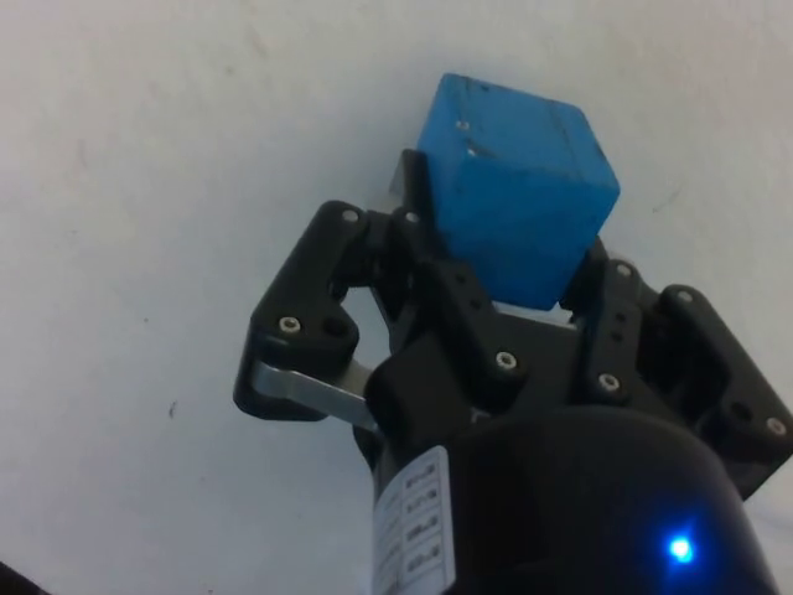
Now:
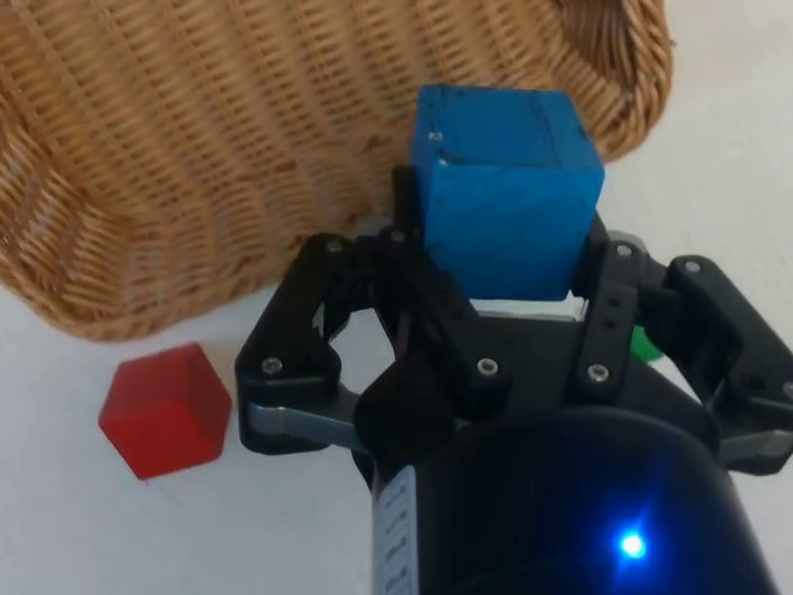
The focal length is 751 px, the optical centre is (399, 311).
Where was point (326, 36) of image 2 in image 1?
out of view
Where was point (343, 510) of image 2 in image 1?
[79, 204]
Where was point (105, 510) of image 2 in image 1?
out of view
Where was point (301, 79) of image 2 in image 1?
out of view
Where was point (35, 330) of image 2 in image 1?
out of view
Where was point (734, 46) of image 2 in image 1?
out of view
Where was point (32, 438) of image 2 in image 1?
out of view
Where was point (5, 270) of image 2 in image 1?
out of view
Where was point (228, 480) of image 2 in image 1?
out of view
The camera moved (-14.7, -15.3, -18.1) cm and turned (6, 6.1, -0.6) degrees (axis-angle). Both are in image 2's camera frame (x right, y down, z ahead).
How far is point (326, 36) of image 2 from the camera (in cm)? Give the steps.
Match in image 1: out of view, so can't triangulate
Depth by eye ≈ 32.9 cm
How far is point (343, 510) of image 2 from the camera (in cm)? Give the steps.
Match in image 1: (79, 204)
Lens distortion: small
Corrected for the turn = (79, 204) rotated by (-6, -6.1, 0.6) degrees = (-16, 276)
Disparity in x = -16 − 343 = -359 px
Pixels from centre = -16 − 399 = -415 px
Depth = (focal length × move right − pixels from centre × move ahead) ÷ disparity = (751 × (-14.7) − (-415) × (-18.1)) ÷ (-359) = (-11039.7 − 7511.5) ÷ (-359) = -18551.2 ÷ (-359) = 51.7 cm
